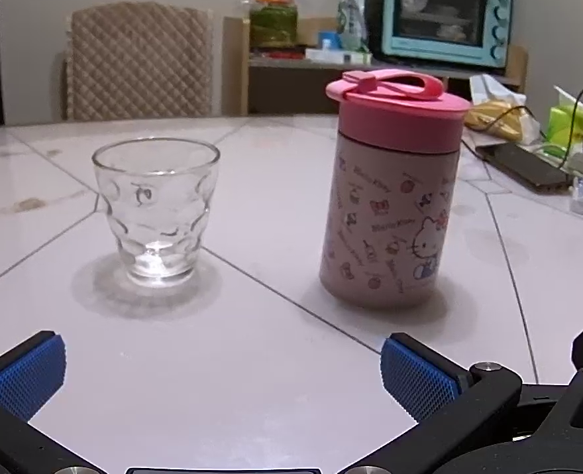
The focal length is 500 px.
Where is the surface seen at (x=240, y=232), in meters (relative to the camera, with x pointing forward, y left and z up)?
(0.415, 0.043, 0.004)

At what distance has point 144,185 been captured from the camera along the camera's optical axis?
0.281 metres

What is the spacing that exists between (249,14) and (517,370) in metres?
1.320

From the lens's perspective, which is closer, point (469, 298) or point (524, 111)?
point (469, 298)

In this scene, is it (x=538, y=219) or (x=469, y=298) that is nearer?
(x=469, y=298)

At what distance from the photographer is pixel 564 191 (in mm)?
574

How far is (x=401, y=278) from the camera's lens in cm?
31.4

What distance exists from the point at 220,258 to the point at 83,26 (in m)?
1.116

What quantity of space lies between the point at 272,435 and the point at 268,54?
1143 millimetres

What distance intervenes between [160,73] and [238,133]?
0.716 meters

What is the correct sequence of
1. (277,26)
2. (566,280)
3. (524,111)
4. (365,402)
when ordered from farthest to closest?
(277,26), (524,111), (566,280), (365,402)

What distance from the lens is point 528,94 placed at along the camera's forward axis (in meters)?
1.315

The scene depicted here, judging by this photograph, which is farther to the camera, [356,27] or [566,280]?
[356,27]

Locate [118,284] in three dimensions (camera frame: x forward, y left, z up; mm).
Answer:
(328, 119, -33)

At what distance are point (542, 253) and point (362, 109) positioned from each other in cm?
25.0

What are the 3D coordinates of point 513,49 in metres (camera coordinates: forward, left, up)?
(1.327, -0.694, 0.553)

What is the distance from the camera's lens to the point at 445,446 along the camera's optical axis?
7.2 centimetres

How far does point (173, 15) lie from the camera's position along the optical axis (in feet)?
4.099

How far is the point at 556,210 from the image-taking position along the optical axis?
515 mm

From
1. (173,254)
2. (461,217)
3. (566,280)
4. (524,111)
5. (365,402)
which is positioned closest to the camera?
(365,402)

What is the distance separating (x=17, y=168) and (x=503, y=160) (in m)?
0.626

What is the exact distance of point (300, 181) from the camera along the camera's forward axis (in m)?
0.534

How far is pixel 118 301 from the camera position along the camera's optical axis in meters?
0.311
